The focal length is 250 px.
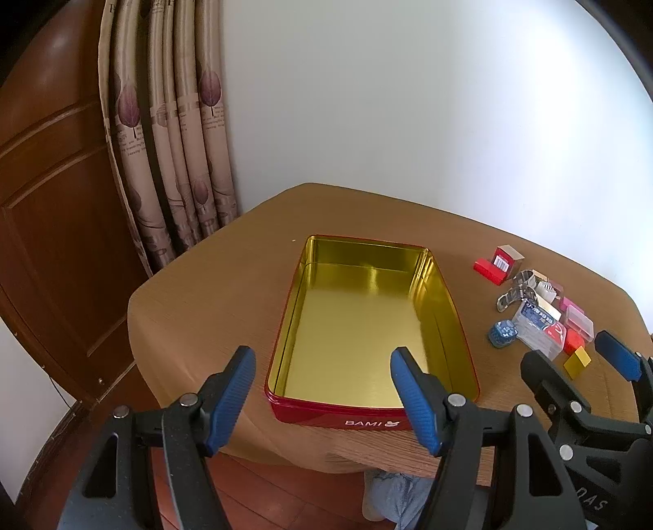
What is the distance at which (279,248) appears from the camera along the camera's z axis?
443 mm

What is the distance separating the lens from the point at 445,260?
1.405 feet

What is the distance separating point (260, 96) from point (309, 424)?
872 millimetres

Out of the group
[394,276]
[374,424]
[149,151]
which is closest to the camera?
[374,424]

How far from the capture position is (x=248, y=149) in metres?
0.778

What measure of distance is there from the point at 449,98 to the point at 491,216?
0.335 meters

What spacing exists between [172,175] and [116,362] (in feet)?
2.520

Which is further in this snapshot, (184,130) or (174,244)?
(174,244)

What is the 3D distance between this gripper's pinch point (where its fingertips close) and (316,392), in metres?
0.132

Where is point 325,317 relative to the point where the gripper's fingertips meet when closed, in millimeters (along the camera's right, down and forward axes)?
(4, 15, 187)

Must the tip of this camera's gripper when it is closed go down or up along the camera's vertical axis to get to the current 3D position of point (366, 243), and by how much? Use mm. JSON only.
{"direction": "up", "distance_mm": 86}

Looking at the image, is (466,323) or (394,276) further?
(394,276)

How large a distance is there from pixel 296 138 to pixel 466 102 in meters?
0.504

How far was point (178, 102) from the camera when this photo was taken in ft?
1.802

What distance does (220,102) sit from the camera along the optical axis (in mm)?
647

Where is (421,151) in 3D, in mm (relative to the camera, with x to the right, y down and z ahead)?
(259, -332, 556)

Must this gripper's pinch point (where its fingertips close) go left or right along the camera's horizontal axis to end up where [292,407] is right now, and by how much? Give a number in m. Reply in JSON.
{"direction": "left", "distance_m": 0.023}

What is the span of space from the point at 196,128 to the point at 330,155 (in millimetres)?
458

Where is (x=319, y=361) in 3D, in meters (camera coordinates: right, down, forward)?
(-0.003, 0.091, 0.267)

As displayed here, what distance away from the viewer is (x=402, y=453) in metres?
0.184

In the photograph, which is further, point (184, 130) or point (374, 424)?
point (184, 130)

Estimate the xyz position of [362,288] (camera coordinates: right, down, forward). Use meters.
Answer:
(0.057, 0.014, 0.356)

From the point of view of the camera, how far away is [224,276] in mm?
380

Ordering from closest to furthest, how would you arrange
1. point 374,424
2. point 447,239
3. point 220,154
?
1. point 374,424
2. point 447,239
3. point 220,154

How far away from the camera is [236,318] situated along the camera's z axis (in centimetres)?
31.3

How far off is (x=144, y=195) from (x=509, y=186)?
1.018m

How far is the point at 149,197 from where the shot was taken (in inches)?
23.54
